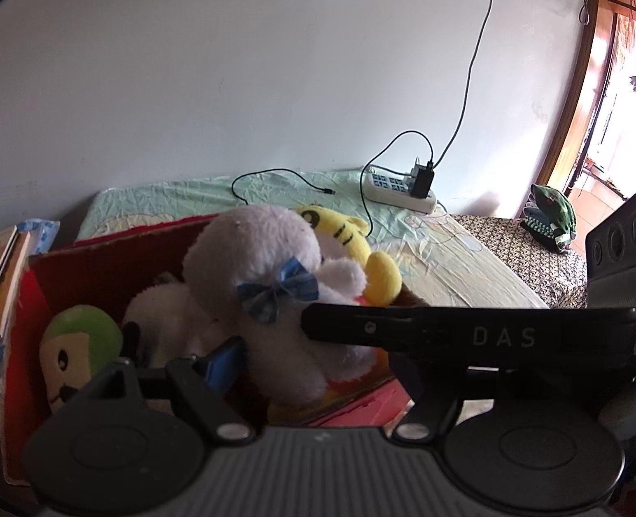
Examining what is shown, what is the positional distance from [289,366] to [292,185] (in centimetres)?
55.2

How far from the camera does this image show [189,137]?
0.545m

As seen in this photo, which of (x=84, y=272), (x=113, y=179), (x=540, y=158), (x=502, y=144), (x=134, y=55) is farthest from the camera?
(x=540, y=158)

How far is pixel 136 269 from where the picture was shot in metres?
0.233

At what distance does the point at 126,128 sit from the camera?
0.472m

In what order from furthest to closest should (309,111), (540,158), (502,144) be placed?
1. (540,158)
2. (502,144)
3. (309,111)

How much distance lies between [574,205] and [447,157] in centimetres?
201.2

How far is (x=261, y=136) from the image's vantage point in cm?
61.5

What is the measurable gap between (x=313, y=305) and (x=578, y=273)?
1.265m

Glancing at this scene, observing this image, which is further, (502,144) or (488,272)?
(502,144)

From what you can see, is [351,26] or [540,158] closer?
[351,26]

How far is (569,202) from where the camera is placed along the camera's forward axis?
0.945 m

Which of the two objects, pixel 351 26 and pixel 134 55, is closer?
pixel 134 55

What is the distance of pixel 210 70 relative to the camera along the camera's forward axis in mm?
480

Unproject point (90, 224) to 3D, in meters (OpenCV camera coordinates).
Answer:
(-0.391, -0.061, 0.418)

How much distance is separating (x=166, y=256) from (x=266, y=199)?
1.135 feet

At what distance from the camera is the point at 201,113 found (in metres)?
0.527

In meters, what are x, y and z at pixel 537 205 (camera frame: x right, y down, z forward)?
(0.893, -0.223, 1.002)

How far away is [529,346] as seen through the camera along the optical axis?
0.074 m

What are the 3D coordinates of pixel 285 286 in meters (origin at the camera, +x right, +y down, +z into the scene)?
(-0.014, 0.012, 0.130)

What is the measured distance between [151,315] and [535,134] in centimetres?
142.4

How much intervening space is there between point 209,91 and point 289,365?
56.6 cm

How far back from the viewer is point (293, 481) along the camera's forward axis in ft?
0.148
